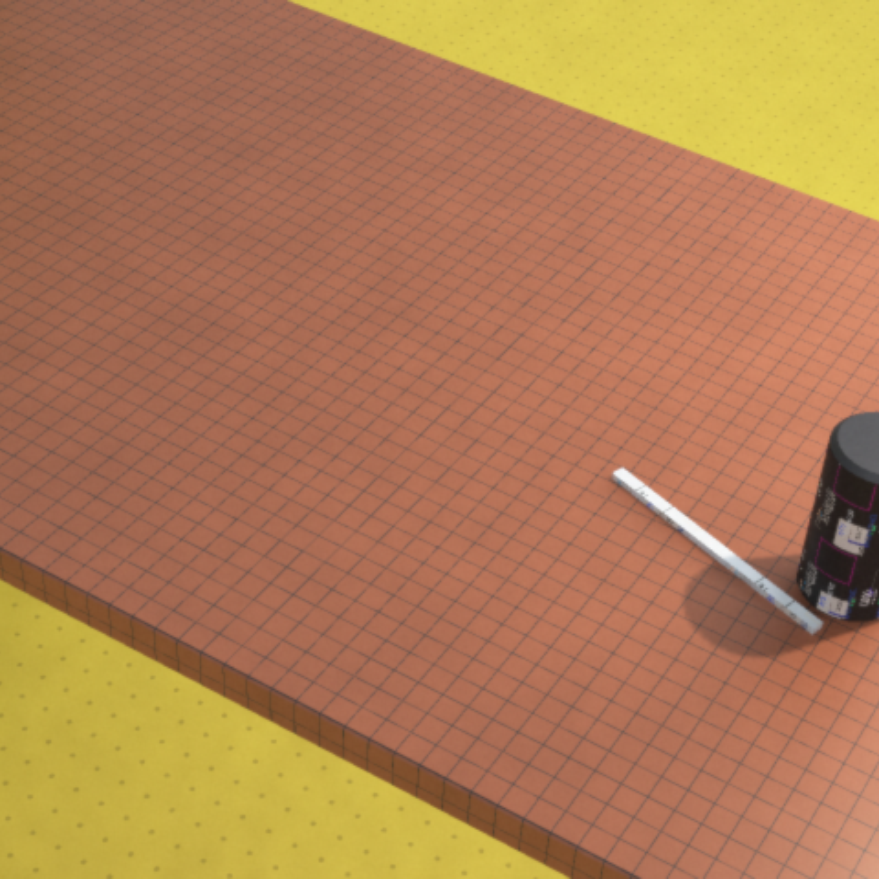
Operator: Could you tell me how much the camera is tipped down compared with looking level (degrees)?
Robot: 41
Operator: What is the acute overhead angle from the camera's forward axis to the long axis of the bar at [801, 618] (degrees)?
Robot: 42
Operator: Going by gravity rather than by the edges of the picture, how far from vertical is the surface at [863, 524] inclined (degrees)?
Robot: 0
